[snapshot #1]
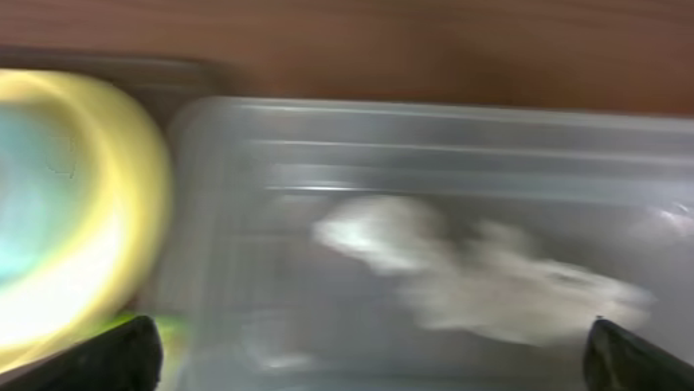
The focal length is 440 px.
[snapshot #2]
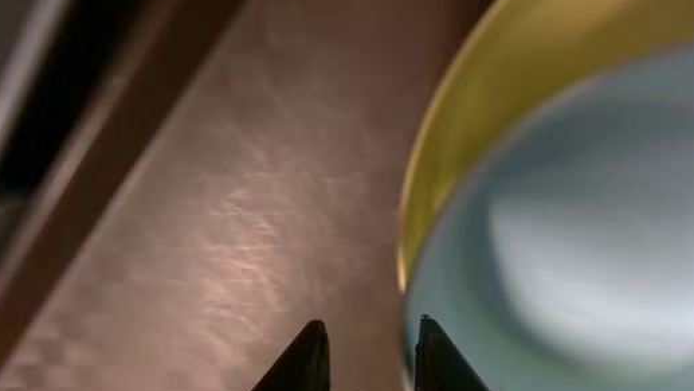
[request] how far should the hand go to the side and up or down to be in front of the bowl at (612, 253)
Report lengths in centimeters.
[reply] 7.3 cm right, 0.3 cm up
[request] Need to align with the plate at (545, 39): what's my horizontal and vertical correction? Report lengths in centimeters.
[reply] 4.7 cm right, 6.1 cm up
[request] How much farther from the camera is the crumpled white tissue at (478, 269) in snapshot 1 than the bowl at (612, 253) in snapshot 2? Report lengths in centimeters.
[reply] 14.8 cm
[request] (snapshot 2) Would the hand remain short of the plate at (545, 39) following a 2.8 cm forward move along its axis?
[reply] yes
